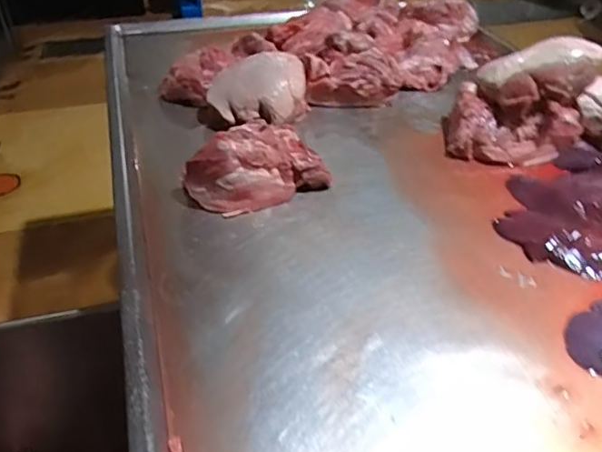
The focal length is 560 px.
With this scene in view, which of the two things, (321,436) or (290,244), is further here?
(290,244)

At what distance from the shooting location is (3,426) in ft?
3.672

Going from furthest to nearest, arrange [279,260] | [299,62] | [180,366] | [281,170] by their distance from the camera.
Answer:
[299,62] → [281,170] → [279,260] → [180,366]

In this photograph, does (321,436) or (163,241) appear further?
(163,241)

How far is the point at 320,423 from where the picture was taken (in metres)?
0.681

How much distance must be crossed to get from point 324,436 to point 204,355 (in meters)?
0.192

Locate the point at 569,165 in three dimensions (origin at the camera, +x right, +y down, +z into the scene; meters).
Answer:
(0.559, -0.127, 1.151)

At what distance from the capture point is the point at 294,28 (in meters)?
1.393

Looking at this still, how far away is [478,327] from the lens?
30.95 inches

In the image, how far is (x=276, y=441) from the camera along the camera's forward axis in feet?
2.160

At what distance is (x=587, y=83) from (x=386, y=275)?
617mm

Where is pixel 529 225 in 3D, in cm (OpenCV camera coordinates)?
(38.7, -0.2, 93.8)

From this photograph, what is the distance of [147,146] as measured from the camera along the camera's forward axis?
3.849 feet

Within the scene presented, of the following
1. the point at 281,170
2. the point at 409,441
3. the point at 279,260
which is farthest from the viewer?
the point at 281,170

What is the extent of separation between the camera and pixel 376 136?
3.982 ft

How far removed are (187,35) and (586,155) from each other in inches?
42.49

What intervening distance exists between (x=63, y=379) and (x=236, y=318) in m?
0.521

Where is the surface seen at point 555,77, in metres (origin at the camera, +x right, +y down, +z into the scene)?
(0.488, -0.284, 1.063)

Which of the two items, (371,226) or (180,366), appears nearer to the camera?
(180,366)

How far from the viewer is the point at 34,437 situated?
45.82 inches

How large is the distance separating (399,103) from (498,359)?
2.379ft

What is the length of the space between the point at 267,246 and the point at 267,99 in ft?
1.244

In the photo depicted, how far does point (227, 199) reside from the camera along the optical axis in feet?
3.192
